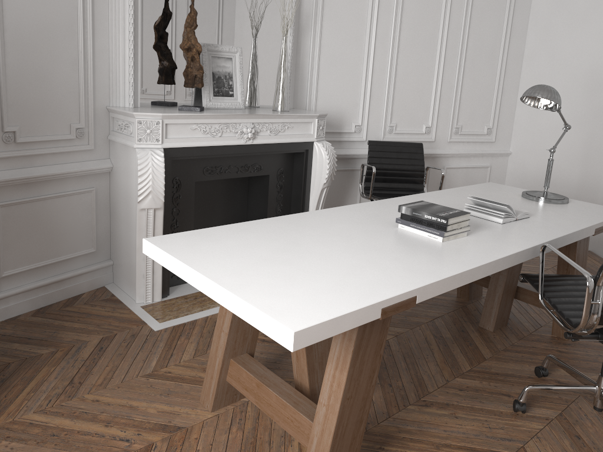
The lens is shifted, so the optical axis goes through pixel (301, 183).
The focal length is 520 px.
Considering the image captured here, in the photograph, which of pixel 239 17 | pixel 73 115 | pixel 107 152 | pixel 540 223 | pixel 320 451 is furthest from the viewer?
pixel 239 17

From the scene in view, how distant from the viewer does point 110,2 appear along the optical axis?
307 centimetres

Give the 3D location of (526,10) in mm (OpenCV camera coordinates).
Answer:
(2168, -1665, 5010)

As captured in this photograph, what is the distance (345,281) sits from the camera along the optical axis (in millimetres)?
1720

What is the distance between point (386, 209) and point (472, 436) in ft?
3.65

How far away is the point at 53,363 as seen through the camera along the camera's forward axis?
8.06 ft

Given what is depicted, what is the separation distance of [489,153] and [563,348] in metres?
2.56

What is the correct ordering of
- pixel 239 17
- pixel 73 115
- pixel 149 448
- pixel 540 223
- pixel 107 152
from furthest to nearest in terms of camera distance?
1. pixel 239 17
2. pixel 107 152
3. pixel 73 115
4. pixel 540 223
5. pixel 149 448

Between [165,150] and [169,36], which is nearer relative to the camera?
[165,150]

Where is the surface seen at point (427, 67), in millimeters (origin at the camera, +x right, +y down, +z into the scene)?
(1122, -1034, 4647)

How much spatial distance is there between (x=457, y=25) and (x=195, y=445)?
406cm

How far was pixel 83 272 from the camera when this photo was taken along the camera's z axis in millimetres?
3188

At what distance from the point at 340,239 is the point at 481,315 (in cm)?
145

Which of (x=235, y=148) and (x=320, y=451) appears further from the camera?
(x=235, y=148)

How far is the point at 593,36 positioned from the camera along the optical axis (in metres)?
4.64

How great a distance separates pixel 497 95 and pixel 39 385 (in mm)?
4494

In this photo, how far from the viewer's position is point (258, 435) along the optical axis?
6.76 feet

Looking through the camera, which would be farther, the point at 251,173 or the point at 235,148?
the point at 251,173

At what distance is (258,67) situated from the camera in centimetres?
381

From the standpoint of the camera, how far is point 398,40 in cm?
444

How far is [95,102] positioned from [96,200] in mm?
605

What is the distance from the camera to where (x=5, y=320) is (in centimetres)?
282

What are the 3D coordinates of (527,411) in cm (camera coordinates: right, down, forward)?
(101, 102, 233)
